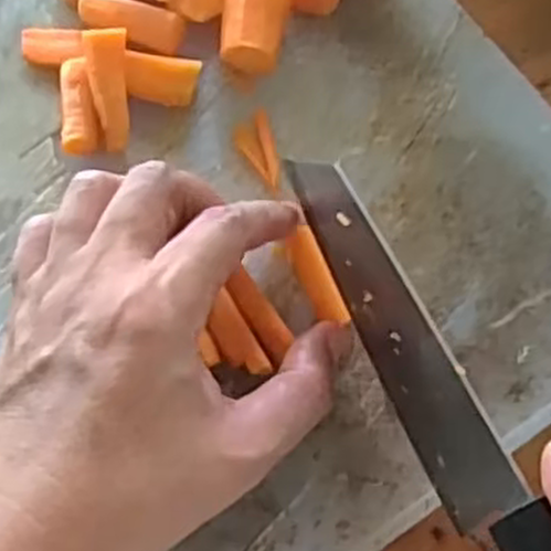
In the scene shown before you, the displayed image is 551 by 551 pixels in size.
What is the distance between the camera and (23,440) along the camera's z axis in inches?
10.24

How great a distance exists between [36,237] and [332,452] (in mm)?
126

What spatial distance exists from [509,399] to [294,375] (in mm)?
84

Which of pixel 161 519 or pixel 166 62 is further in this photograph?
pixel 166 62

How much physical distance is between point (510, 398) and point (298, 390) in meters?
0.083

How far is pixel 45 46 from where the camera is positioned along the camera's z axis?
365 millimetres

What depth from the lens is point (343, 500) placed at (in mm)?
304

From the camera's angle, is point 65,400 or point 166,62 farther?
point 166,62

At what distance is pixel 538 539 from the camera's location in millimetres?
232

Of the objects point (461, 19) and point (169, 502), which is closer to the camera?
point (169, 502)

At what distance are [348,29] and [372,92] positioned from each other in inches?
1.24

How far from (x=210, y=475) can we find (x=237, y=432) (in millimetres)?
16

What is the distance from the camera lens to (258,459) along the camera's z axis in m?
0.276

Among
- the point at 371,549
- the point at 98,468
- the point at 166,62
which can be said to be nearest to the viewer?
the point at 98,468

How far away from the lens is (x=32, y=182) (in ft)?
1.137

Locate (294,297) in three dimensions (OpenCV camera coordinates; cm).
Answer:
(0.7, 0.8, 33.1)

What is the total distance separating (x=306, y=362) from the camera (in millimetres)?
296

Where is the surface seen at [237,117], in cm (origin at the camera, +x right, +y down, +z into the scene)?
(-1.5, -6.3, 35.9)

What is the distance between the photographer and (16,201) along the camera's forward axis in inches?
13.49

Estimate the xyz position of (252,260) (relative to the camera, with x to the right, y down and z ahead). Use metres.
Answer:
(-0.009, -0.006, 0.336)

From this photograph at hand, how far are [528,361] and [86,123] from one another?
0.189 m

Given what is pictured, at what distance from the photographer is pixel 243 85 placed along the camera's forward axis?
1.196 feet

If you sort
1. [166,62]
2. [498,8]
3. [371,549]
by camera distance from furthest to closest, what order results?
[498,8]
[166,62]
[371,549]
